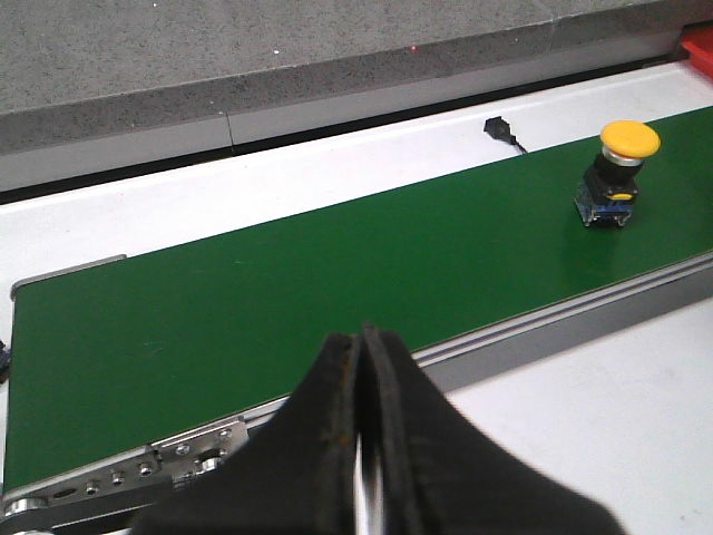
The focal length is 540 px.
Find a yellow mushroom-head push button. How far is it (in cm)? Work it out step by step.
Position in the image: (607, 190)
Endpoints: (595, 222), (638, 122)
Size in the image = √((638 - 595)² + (222 - 122)²) = 109 px
Real size ≈ 7.6 cm
Distance = focal length · real size / size in the image = 540 · 7.6 / 109 = 37.7 cm
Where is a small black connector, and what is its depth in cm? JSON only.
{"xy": [496, 125], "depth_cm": 60.8}
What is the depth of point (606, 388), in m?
0.401
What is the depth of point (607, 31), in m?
0.637
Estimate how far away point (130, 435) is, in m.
0.309
